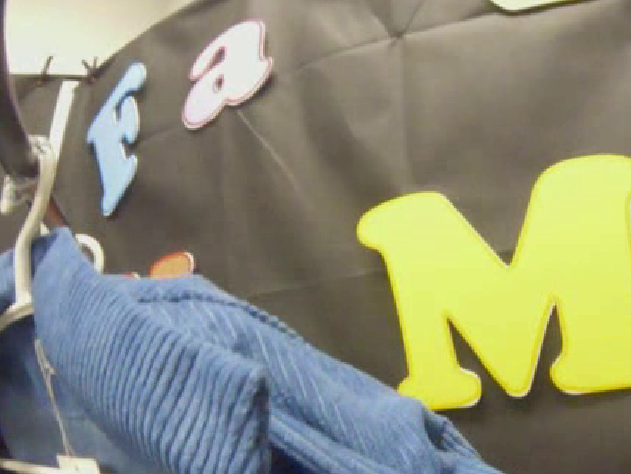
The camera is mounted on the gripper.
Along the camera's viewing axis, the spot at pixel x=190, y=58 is 91.6 centimeters out.
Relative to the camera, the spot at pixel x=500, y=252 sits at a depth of 51.2 centimeters.
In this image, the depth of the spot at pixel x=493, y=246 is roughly 51.6 centimeters.
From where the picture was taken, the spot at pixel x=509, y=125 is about 54.2 centimeters away.
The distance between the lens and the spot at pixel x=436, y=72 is 61.9 centimeters.
